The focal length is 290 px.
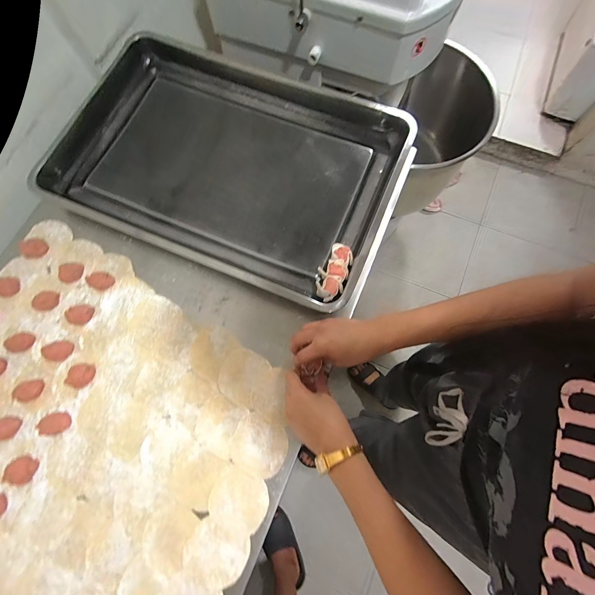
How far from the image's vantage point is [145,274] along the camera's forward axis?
19.55 inches

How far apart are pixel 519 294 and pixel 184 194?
53.0 centimetres

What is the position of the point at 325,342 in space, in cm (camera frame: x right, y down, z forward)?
(3.6, 5.7, 37.6)

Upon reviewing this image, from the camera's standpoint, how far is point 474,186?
137.9 centimetres

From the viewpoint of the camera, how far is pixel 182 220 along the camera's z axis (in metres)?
0.52

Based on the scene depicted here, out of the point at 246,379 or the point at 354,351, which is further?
the point at 246,379

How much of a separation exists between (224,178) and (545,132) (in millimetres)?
1547

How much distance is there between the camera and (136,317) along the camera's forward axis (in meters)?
0.47

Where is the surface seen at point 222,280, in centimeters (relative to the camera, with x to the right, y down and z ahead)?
(-12.7, -2.8, 49.3)

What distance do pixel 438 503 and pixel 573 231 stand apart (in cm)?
146.6

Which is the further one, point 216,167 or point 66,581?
point 216,167

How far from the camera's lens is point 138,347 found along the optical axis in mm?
460

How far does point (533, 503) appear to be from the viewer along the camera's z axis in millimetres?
171

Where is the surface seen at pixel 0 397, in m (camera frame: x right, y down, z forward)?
(-0.449, 0.151, 0.442)

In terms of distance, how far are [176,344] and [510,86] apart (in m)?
1.75

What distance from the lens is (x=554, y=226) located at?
1309mm

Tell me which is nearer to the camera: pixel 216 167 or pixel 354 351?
pixel 354 351

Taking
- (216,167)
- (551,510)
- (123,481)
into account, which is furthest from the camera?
(216,167)

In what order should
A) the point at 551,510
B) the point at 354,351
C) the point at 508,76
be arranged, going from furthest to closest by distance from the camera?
the point at 508,76 → the point at 354,351 → the point at 551,510

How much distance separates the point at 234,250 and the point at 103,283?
22.3 cm

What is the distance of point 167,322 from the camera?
471 millimetres

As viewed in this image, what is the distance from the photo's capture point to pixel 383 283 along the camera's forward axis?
4.261 ft

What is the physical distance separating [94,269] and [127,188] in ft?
0.54
